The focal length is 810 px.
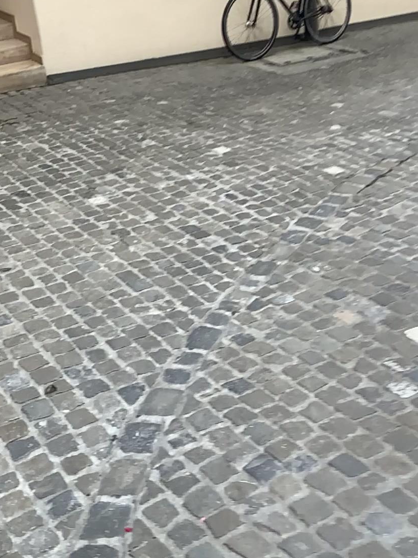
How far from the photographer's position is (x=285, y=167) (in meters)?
4.79

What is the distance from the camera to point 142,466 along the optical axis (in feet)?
7.96

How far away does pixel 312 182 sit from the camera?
179 inches

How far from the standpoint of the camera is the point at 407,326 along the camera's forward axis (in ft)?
10.1

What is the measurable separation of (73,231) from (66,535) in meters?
2.07

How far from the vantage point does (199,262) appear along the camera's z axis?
3682 mm

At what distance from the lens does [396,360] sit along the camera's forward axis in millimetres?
2853

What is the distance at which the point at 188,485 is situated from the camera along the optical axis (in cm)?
233

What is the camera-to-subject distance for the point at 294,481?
90.8 inches

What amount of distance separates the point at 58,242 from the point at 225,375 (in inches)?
56.1

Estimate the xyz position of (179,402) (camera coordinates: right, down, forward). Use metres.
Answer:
(-0.10, 0.40, 2.72)

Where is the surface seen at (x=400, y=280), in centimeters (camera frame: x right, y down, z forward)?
(80, 0, 341)

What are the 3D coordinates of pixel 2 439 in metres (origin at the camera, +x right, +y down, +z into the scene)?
(-0.65, 0.50, 2.58)

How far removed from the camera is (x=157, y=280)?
3527 mm
